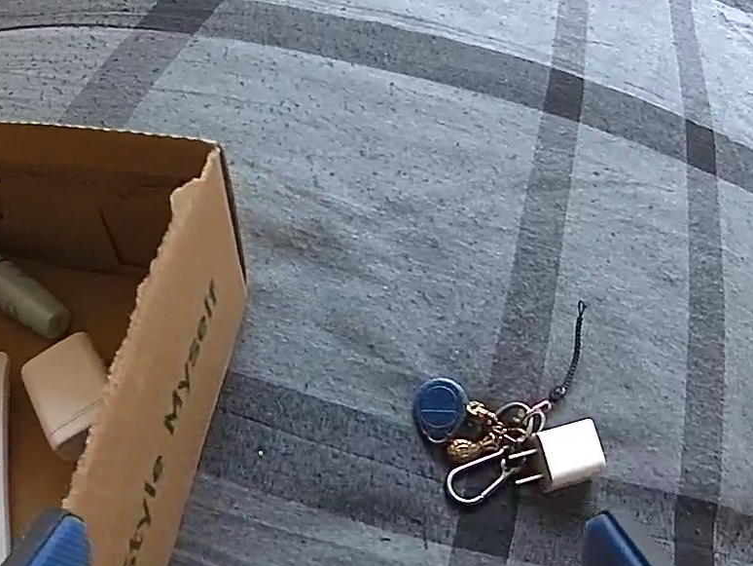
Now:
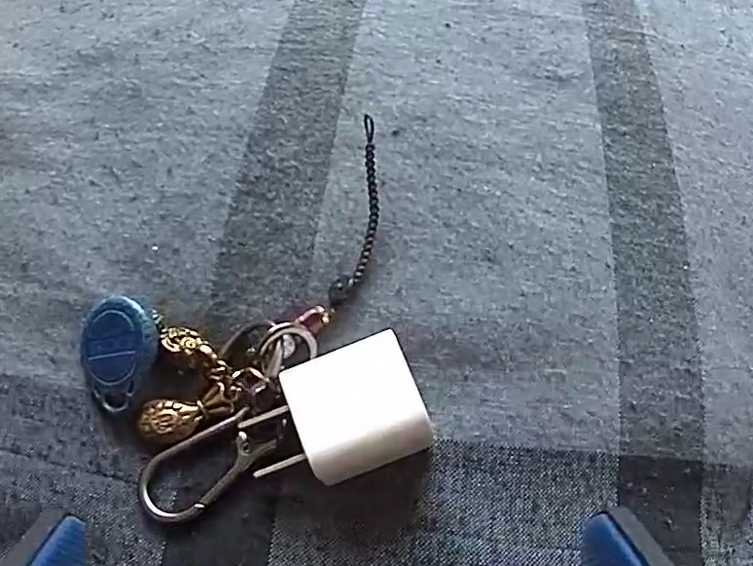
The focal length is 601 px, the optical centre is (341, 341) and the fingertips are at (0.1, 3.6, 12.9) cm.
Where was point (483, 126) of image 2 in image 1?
[629, 308]
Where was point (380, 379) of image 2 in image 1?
[585, 442]
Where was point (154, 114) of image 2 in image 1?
[448, 263]
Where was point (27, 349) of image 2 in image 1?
[375, 398]
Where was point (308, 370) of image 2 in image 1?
[552, 434]
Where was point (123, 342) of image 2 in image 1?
[447, 405]
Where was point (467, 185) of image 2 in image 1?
[619, 344]
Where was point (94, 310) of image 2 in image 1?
[428, 384]
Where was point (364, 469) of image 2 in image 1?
[570, 484]
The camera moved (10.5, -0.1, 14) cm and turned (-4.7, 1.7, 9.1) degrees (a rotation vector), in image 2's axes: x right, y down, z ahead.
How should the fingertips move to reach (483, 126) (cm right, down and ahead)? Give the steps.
In image 1: (629, 308)
Lens distortion: too large to triangulate
Depth ≈ 18.5 cm
Right of the camera ≈ 4.7 cm
Down from the camera ≈ -7.1 cm
From the fingertips = (right, down, depth) − fingertips = (4.7, -7.1, 18.5) − (0.1, 3.6, 12.9) = (4.6, -10.7, 5.6) cm
Is that point where the fingertips would close? no
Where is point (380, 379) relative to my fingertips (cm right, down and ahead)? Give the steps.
In image 1: (585, 442)
Lens distortion: too large to triangulate
Depth ≈ 13.6 cm
Right of the camera = (x − centre x) × depth ÷ focal length = (380 − 341) × 13.6 ÷ 601 = 0.9 cm
Down from the camera = (y − centre y) × depth ÷ focal length = (379 − 341) × 13.6 ÷ 601 = 0.9 cm
From the fingertips = (right, down, depth) − fingertips = (0.9, 0.9, 13.6) − (0.1, 3.6, 12.9) = (0.8, -2.7, 0.7) cm
Is that point where the fingertips would close? no
